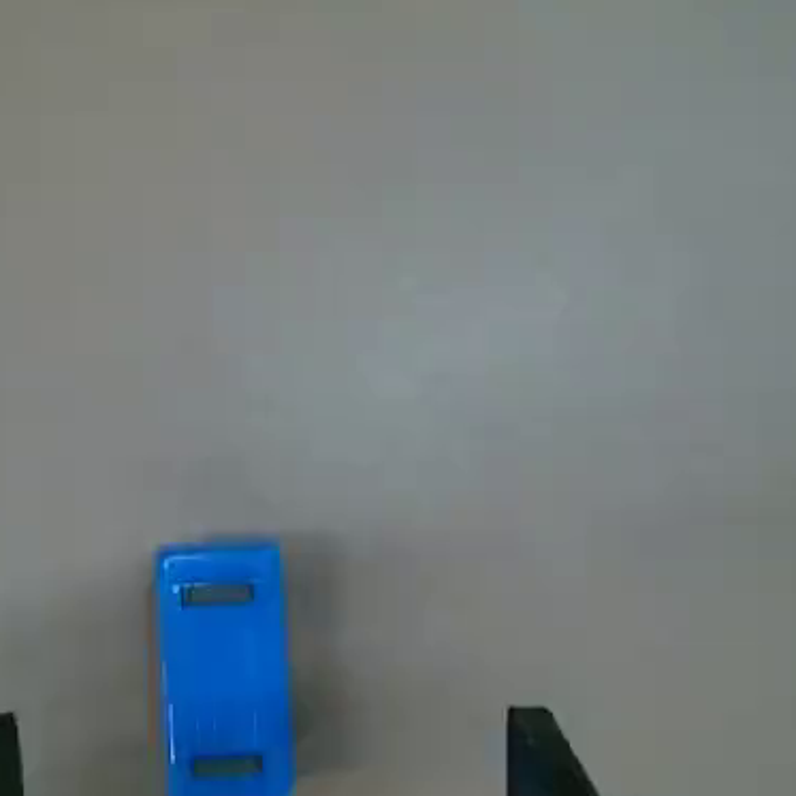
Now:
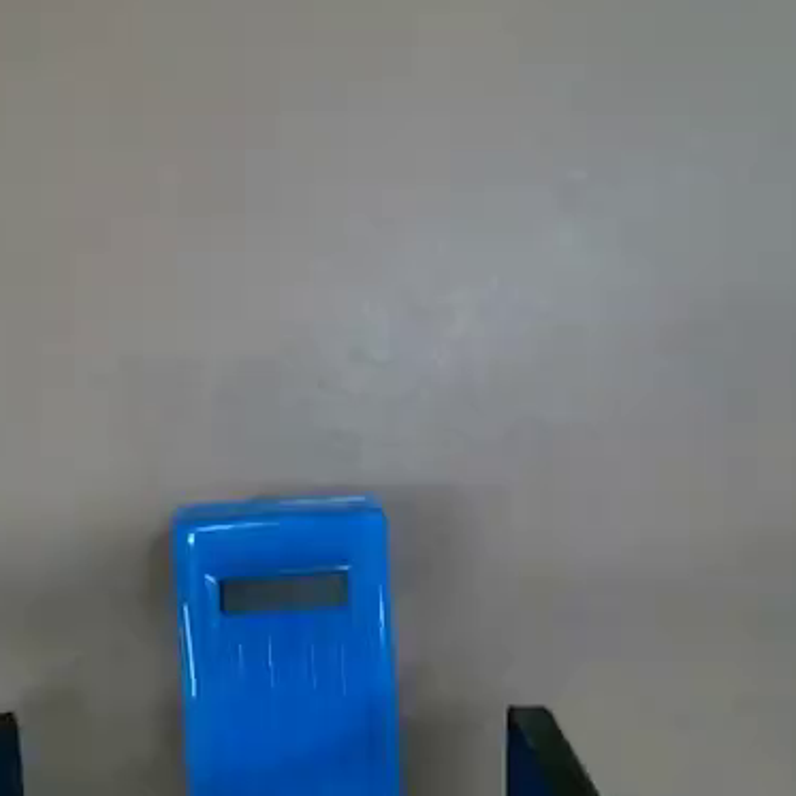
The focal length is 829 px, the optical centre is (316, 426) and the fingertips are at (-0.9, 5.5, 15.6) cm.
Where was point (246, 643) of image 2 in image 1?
[200, 627]
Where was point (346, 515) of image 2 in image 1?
[258, 549]
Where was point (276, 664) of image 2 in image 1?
[219, 644]
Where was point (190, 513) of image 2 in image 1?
[165, 549]
